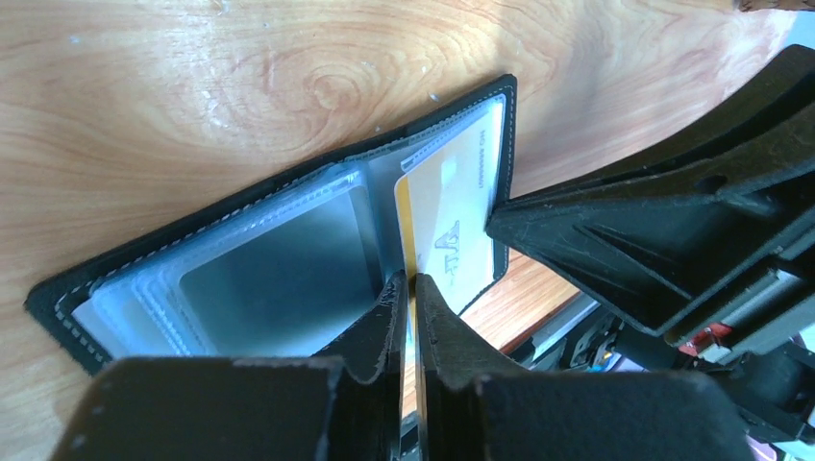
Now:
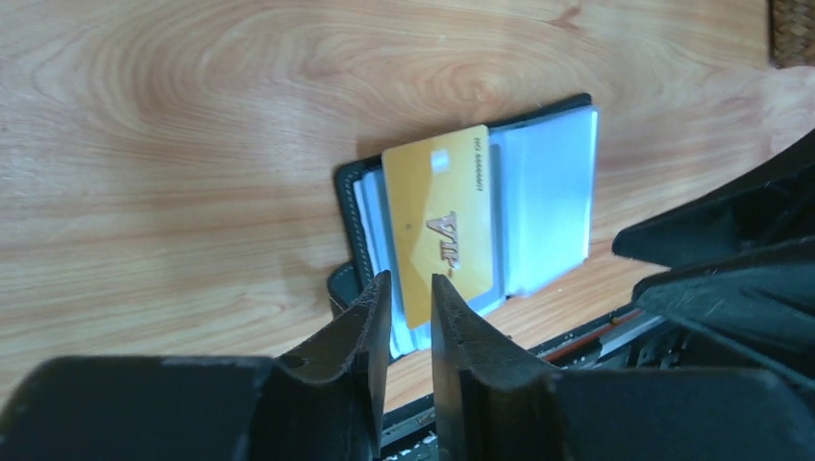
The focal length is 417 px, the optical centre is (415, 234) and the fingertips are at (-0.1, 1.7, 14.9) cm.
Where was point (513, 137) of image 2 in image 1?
[382, 167]
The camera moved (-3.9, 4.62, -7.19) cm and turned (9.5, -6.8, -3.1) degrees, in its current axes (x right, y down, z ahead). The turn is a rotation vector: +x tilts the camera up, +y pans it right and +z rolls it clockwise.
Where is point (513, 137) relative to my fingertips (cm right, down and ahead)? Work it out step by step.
In image 1: (382, 167)
Lens distortion: small
Without the rotation = (382, 167) rotated by (-9.5, 6.8, 3.1) degrees = (434, 236)
Shift in y = 236 - 137 = 99 px
Pixels from centre = 236 - 234 = 2 px
Depth = (focal length * move down - pixels from centre * move ahead) / shift = (417 * 4.62 - 2 * (-7.19)) / 99 = (1926.54 - (-14.38)) / 99 = 1940.92 / 99 = 19.6 cm
Right of the camera = (x - centre x) * depth / focal length = (513 - 415) * 19.6 / 417 = 4.6 cm
Down from the camera = (y - centre y) * depth / focal length = (137 - 234) * 19.6 / 417 = -4.6 cm
From the fingertips = (right, down, depth) - fingertips = (4.6, -4.6, 19.6) - (-0.1, 1.7, 14.9) = (4.7, -6.3, 4.7) cm
Between the fingers? no
